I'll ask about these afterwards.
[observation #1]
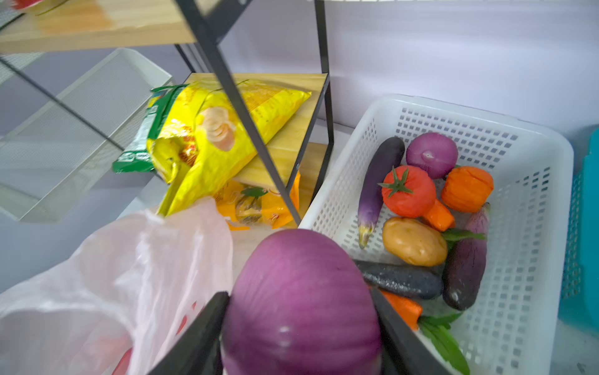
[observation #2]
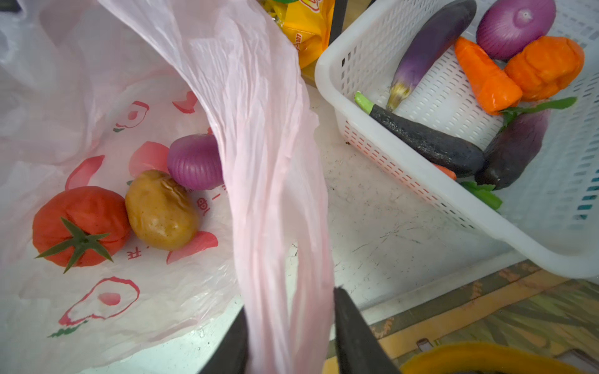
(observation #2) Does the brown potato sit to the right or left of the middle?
left
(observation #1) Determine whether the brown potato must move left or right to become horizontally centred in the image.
left
